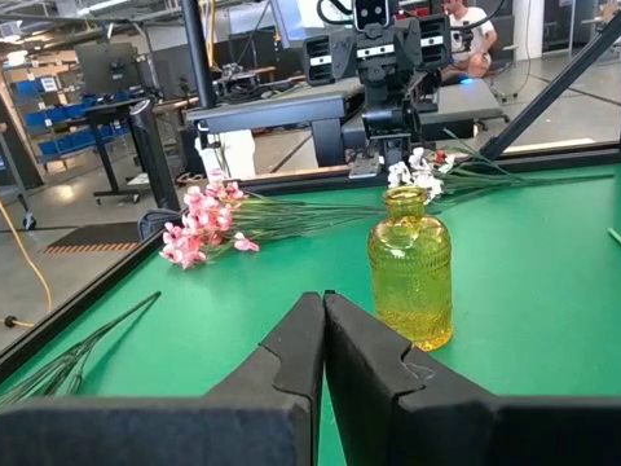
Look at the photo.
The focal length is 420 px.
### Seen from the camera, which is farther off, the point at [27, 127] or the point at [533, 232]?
the point at [27, 127]

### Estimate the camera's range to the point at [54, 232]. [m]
3.515 m

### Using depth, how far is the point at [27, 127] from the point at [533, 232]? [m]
5.525 m

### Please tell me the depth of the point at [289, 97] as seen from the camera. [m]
1.049 m

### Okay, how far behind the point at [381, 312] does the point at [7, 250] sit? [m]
2.922 m

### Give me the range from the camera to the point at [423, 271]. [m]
0.316 m

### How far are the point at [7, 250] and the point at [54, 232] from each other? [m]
0.386 m

